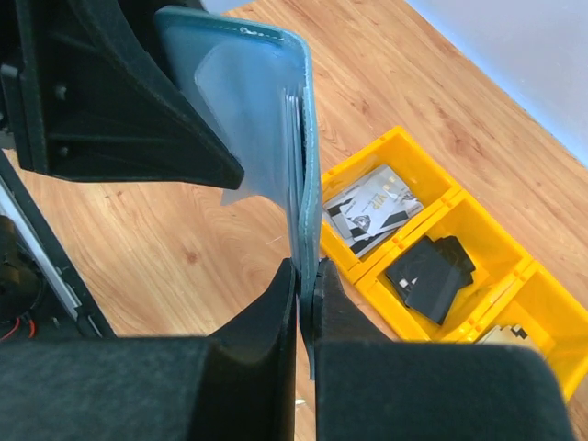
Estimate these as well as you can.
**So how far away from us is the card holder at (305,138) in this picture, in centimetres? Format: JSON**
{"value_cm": 12.5}

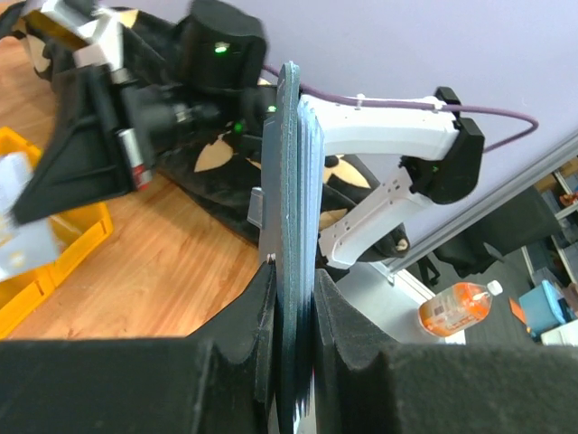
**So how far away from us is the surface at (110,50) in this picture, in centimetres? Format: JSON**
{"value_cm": 30.7}

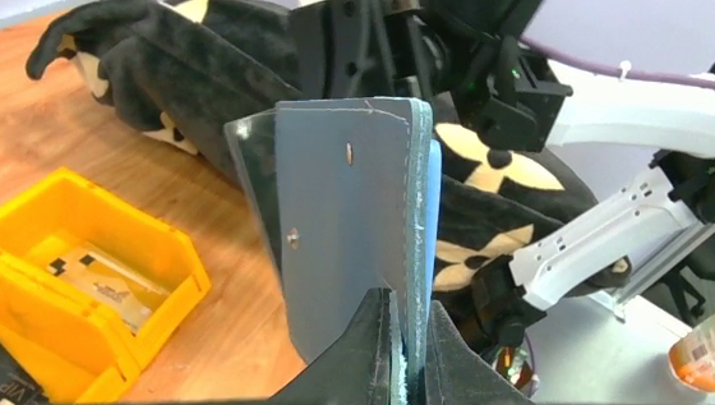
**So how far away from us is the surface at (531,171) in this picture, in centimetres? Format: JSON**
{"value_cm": 64.7}

